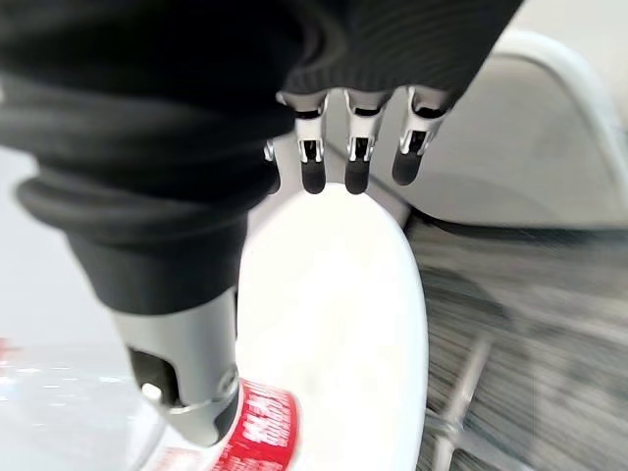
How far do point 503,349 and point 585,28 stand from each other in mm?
537

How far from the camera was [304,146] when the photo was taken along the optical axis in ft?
0.550

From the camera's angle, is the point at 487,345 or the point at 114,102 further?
the point at 487,345

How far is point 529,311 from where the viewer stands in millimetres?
613

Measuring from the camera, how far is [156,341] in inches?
2.78

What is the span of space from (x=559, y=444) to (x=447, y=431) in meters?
0.174

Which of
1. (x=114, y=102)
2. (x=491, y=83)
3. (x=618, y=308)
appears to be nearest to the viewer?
(x=114, y=102)

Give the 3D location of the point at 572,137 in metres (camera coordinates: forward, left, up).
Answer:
(0.338, -0.300, 0.124)

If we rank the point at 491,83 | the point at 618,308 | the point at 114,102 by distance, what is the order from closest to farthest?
the point at 114,102 < the point at 491,83 < the point at 618,308

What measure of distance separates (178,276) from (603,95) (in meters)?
0.479

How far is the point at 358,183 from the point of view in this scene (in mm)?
196

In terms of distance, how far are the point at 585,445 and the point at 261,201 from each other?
0.686m

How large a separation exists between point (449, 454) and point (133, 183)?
2.445ft

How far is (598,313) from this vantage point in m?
0.528

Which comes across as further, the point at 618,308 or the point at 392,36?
the point at 618,308

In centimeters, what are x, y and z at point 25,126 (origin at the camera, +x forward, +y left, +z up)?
(5.0, 4.5, 2.0)

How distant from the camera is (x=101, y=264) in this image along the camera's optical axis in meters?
0.063

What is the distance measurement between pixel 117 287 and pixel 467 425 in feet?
2.434

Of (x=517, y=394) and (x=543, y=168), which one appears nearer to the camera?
(x=543, y=168)

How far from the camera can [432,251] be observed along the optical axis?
84.9 cm

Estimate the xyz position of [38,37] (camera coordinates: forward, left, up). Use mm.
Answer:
(42, 37, 30)

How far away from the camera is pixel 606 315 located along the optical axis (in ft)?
1.701

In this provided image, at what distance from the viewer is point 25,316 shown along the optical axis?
0.581 m
